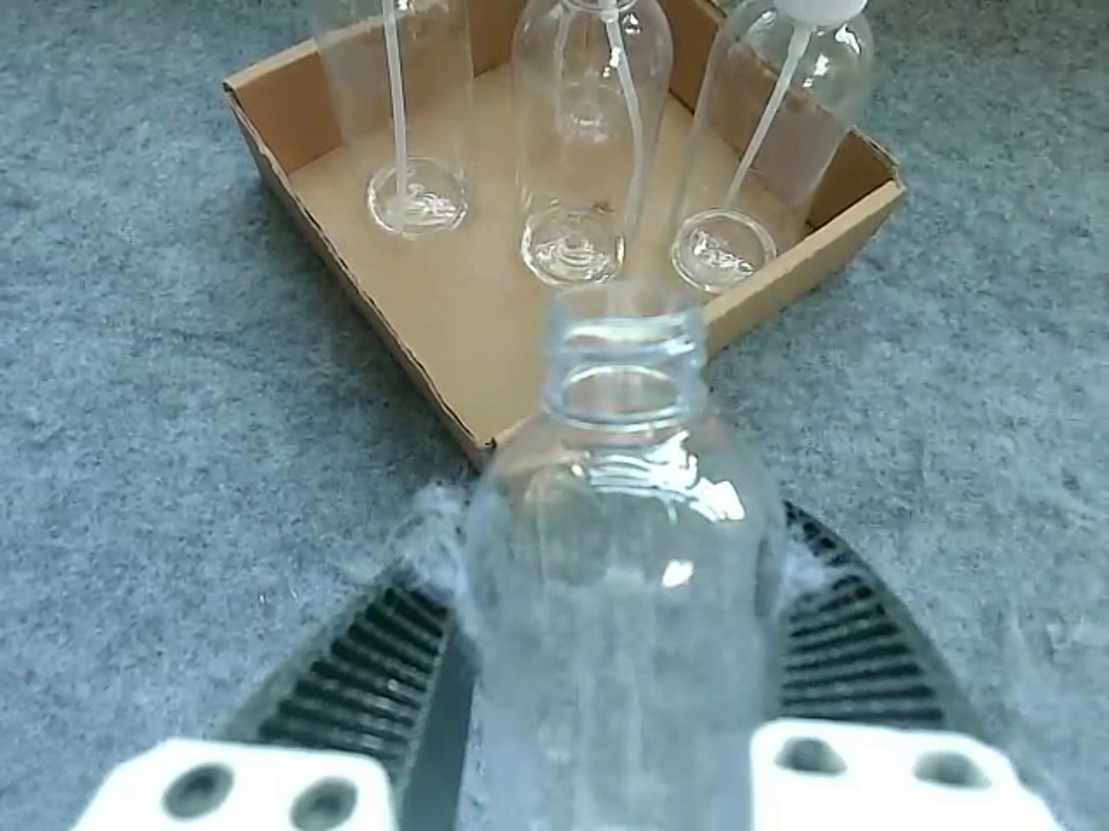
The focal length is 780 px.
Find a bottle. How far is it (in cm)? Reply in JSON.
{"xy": [791, 61], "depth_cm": 18.3}
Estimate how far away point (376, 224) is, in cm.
27.4
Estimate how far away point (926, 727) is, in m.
0.082
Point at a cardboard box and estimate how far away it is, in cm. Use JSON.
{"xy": [453, 302], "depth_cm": 26.2}
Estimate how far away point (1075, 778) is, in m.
0.208
